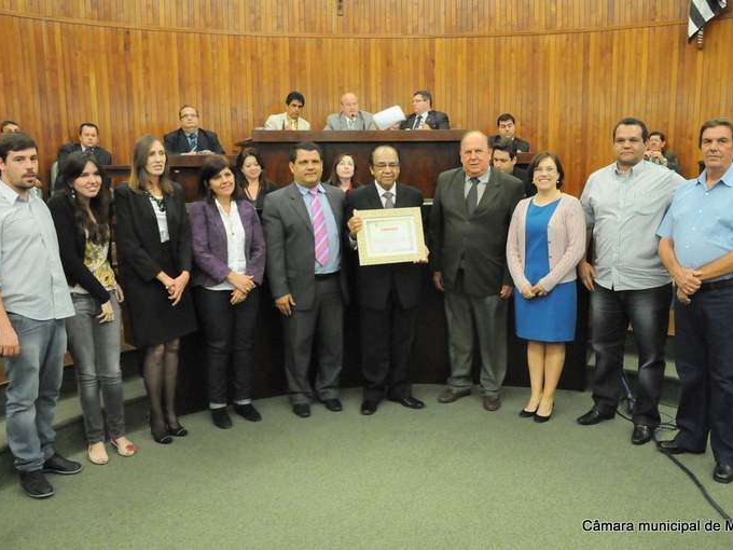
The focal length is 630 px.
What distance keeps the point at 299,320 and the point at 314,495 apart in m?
1.21

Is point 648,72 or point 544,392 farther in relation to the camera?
point 648,72

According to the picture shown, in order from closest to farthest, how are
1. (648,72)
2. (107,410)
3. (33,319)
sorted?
(33,319) → (107,410) → (648,72)

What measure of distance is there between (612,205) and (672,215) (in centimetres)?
37

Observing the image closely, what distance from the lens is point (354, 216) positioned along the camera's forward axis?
141 inches

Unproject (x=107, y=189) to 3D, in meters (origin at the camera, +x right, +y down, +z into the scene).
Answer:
(-1.23, -0.41, 3.03)

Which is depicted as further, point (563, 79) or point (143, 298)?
point (563, 79)

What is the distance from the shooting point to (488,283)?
12.1 feet

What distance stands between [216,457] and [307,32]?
6.19m

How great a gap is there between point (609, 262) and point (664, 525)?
132cm

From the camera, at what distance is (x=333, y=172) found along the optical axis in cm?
448

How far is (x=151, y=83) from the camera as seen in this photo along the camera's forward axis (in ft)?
24.7

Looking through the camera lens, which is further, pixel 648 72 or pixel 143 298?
pixel 648 72

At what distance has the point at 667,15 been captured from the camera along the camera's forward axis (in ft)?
24.4

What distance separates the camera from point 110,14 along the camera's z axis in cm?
725

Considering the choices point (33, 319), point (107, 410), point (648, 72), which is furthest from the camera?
point (648, 72)

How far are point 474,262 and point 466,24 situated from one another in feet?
17.7

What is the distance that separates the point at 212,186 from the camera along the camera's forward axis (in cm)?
350

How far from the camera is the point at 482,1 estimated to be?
26.2 feet

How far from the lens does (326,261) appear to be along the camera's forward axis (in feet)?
12.1

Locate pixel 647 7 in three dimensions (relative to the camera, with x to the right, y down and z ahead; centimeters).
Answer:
(335, -319, 752)

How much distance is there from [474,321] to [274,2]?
222 inches

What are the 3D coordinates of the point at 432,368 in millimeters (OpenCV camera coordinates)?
(450, 633, 4303)
